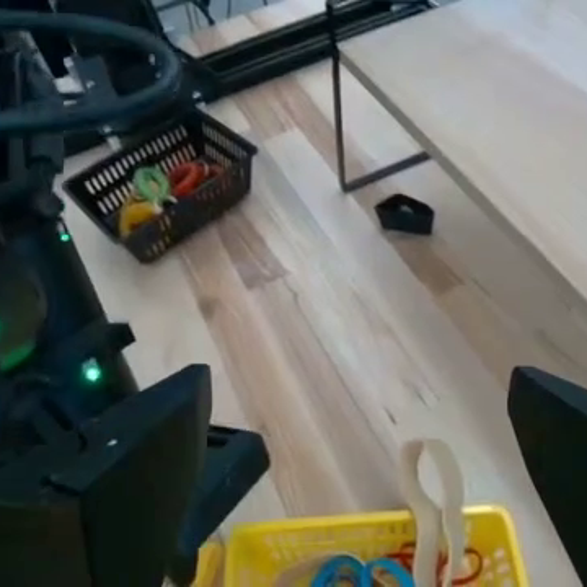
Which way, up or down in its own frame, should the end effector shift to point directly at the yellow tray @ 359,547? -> For pointing at the yellow tray @ 359,547, the required vertical shift in the gripper's own frame is down.
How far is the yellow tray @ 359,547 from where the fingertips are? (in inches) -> From the end effector fingertips to the yellow tray @ 359,547 it is 9.2 in.
